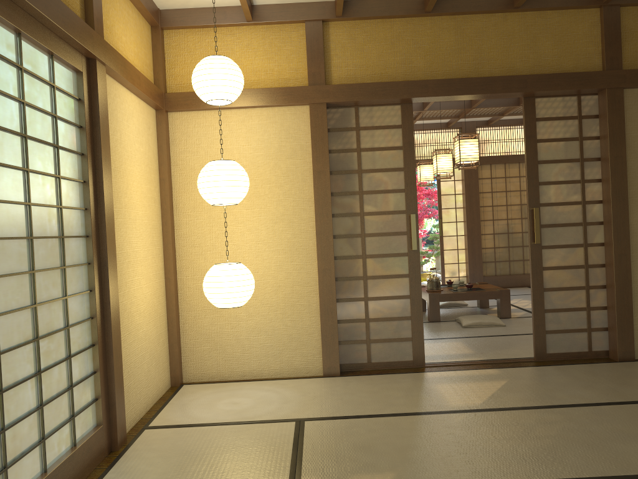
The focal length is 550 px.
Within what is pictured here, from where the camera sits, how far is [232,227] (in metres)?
4.55

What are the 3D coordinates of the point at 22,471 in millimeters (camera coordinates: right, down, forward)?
(-1227, 959, 2283)

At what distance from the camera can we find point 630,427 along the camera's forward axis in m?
3.09

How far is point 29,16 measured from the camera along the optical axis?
2477 millimetres

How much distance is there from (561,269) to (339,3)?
2.84 m

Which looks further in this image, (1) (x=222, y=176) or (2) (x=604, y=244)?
(2) (x=604, y=244)

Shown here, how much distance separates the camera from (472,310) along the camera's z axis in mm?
7526

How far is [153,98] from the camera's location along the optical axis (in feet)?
13.6

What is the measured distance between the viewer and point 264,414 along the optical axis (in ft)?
11.9

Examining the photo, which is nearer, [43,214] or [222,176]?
[43,214]

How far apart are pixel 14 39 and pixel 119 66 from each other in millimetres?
1076

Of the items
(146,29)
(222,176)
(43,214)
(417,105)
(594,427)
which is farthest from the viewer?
(417,105)

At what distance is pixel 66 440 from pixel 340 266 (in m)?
2.56

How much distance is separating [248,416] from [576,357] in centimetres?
286

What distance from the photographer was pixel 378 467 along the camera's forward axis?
2741 mm

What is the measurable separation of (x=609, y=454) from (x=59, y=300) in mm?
2806

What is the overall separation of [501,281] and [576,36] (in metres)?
5.98

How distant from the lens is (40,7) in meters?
2.46

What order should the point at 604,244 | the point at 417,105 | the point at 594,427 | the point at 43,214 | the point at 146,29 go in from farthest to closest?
the point at 417,105
the point at 604,244
the point at 146,29
the point at 594,427
the point at 43,214

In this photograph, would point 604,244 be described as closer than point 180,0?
No

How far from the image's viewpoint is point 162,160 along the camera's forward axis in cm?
444

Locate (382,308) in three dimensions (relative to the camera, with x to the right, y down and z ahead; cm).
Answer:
(54, 58, 469)

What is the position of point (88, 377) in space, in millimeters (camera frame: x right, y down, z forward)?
(-1229, 737, 2949)
